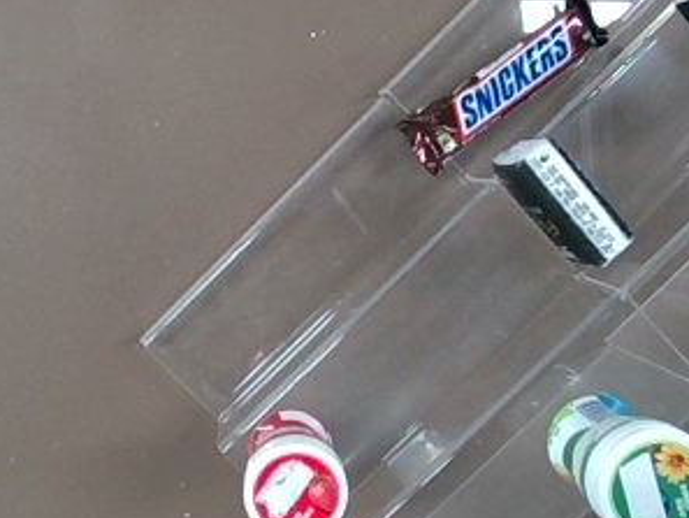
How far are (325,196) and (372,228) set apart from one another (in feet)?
0.125

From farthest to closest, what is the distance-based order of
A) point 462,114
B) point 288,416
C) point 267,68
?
point 267,68 > point 462,114 > point 288,416

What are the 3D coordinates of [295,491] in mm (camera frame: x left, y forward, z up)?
(23, 429, -109)

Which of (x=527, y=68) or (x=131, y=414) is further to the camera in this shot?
(x=131, y=414)

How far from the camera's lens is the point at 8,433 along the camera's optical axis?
61.0 cm

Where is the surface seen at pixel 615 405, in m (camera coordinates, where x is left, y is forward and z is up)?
(-0.127, 0.445, -0.069)

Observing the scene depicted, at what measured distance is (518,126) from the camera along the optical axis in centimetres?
59.9

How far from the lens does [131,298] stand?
0.612 meters

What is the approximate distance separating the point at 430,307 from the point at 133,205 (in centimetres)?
21.0

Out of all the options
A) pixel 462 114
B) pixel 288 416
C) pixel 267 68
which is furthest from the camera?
pixel 267 68

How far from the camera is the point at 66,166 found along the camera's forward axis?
23.77 inches

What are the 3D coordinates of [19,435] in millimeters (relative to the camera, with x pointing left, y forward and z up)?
(223, 611, -121)

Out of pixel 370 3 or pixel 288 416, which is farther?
pixel 370 3

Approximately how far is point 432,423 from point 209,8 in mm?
313

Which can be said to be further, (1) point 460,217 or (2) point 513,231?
(2) point 513,231

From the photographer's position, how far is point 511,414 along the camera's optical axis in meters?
0.615

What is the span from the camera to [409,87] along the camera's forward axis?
2.013 ft

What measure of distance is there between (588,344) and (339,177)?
0.623 feet

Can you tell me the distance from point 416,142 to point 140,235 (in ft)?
0.640

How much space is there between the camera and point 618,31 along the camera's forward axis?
0.560 m

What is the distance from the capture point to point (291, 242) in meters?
0.617

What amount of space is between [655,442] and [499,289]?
244 millimetres

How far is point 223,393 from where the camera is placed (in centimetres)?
61.8
